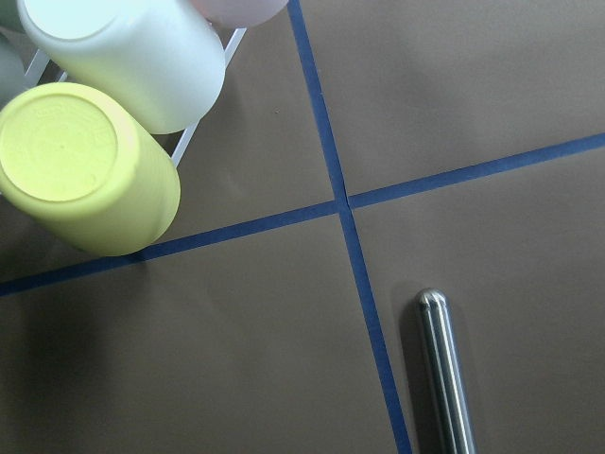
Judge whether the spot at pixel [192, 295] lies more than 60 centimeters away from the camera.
No.
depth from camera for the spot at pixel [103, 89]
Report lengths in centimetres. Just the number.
19.8
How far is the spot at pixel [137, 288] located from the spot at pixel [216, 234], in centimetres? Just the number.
7.1
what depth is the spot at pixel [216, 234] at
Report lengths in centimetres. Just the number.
32.6
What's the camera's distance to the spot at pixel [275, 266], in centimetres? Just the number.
32.3
